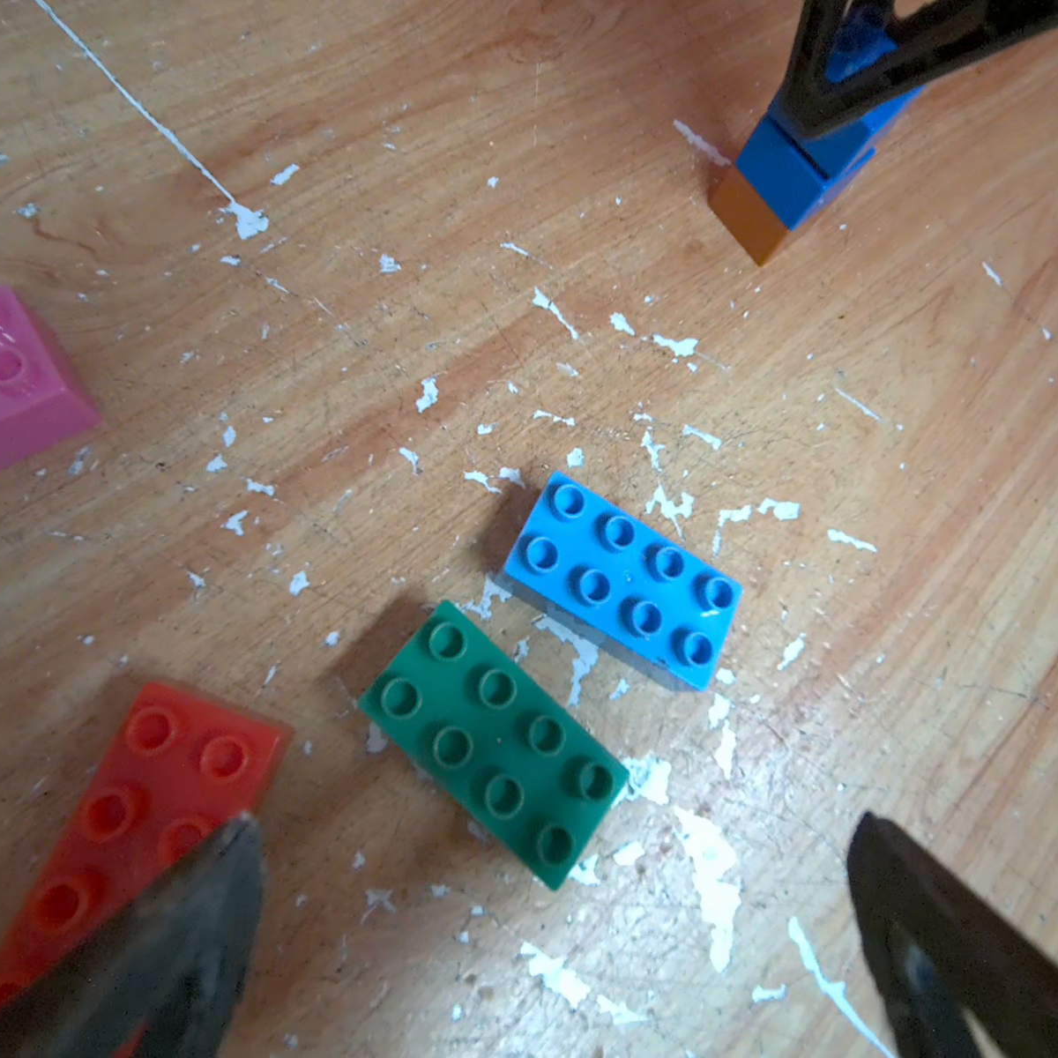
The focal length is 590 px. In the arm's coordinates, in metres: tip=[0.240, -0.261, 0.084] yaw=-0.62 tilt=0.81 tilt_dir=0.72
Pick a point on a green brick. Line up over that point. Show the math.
Green brick: at (452, 699)
Going straight down, the gripper lands at: (499, 807)
Error right in the picture ≈ -0.012 m
Error up in the picture ≈ 0.023 m
Picture right, in the arm's axes = (cos(yaw), sin(yaw)) = (cos(-0.62), sin(-0.62)) = (0.814, -0.581)
Picture up, in the arm's axes = (-sin(yaw), cos(yaw)) = (0.581, 0.814)
Move = error right * picture right + error up * picture up = -0.012 * (0.814, -0.581) + 0.023 * (0.581, 0.814) = (0.004, 0.026) m
Goal = tip + move = (0.240, -0.261) + (0.004, 0.026) = (0.244, -0.235) m
Length of the move = sqrt(0.004^2 + 0.026^2) = 0.026 m
Lined up before moving (within 0.02 m)? 0.026 >= 0.02, so no
